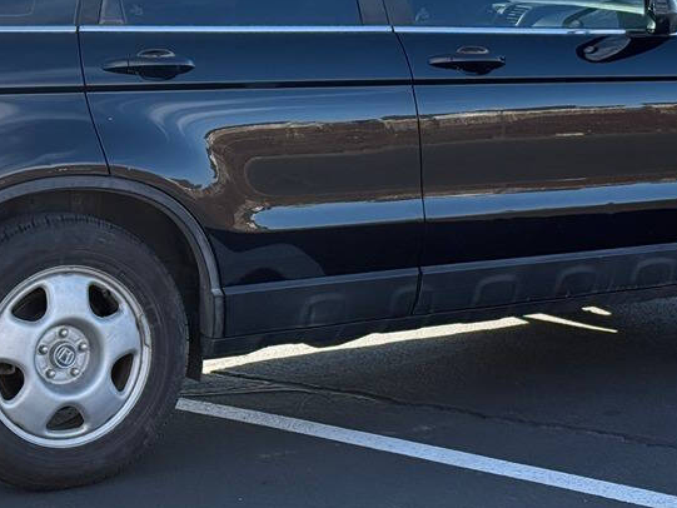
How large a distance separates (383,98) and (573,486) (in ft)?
4.28

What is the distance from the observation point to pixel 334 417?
5.96 metres

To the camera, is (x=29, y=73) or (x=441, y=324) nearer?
(x=29, y=73)

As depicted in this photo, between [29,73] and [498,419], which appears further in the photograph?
[498,419]

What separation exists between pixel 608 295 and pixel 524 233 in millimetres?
486

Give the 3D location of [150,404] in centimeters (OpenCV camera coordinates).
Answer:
(-56, 45, 523)

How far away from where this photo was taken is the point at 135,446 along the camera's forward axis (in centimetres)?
523

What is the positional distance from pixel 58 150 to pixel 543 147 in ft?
5.51

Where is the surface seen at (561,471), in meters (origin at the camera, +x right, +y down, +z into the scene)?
(0.68, 0.66, 5.41)

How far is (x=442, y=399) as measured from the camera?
6.17 meters

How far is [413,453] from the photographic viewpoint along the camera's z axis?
556 cm

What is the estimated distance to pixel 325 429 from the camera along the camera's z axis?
229 inches

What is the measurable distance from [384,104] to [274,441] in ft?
3.78

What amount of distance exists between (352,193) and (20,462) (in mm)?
1287

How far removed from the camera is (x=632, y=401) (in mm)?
6193

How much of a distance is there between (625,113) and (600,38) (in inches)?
10.4

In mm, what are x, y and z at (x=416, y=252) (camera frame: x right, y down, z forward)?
(244, -6, 5564)

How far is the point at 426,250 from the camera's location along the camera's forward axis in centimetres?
558

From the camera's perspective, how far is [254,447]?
5636mm

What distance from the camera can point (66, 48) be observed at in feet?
16.3
